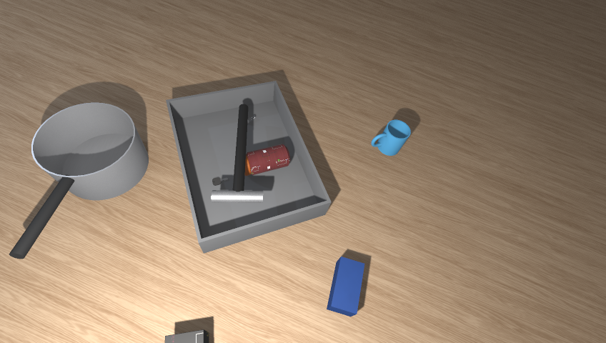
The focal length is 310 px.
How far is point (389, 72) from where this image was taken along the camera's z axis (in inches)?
43.06

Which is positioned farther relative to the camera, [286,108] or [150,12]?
[150,12]

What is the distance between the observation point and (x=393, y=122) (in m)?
0.88

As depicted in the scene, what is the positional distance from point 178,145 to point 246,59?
0.43 metres

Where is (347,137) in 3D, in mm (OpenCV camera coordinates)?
(131, -100, 922)

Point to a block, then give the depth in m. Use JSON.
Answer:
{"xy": [346, 286], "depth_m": 0.657}

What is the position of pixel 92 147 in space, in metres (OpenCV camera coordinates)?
(-0.532, -0.061, 0.794)

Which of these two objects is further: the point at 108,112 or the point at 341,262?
the point at 108,112

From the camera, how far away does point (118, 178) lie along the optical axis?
2.284 feet

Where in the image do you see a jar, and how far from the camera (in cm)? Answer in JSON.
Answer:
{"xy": [266, 159], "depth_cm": 77.8}

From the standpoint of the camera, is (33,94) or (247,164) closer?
(247,164)

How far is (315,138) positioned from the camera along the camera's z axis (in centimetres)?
90.4

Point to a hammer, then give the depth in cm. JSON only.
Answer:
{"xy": [239, 168], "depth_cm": 72.1}

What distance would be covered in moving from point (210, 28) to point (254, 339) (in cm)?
98.0

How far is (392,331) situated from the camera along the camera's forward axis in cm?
66.9

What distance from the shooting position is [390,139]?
85.4cm

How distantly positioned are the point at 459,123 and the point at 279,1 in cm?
81.2

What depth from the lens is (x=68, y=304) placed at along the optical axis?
0.62m

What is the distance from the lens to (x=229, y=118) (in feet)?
2.95

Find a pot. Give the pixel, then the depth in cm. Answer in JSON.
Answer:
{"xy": [83, 153], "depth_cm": 78.3}

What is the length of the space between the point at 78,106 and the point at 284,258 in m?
0.59
